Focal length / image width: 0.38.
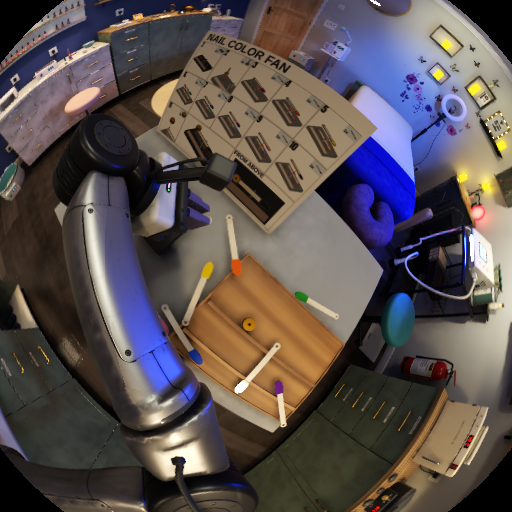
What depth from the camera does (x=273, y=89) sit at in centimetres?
25.0

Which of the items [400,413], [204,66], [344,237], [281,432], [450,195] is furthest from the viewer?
[450,195]

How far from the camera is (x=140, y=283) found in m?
0.12

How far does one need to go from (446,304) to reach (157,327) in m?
2.10

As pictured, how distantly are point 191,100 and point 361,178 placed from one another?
0.86 metres

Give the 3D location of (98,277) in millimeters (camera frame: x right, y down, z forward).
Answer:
(-96, 13, 90)

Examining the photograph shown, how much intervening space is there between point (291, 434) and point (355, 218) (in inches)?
62.08

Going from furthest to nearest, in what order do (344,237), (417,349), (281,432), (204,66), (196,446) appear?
(417,349) > (281,432) > (344,237) > (204,66) > (196,446)

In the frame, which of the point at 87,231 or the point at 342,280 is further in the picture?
the point at 342,280

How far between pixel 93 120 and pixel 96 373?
1500 mm

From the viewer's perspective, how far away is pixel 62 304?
33.01 inches

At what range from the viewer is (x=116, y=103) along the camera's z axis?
1253 millimetres

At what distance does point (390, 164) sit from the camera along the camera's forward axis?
0.90m

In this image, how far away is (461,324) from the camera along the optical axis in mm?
838

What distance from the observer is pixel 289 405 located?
32.6 cm

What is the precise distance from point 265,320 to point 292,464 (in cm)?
127.7

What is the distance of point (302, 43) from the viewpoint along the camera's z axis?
1.42m

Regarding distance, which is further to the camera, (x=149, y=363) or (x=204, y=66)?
(x=204, y=66)

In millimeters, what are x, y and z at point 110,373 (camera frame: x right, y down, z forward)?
(-88, 71, 77)

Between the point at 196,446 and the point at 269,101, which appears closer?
the point at 196,446

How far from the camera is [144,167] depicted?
0.15 meters

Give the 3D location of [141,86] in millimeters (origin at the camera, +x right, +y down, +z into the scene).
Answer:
(-1337, -1979, 1336)

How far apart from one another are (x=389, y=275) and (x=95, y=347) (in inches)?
82.89
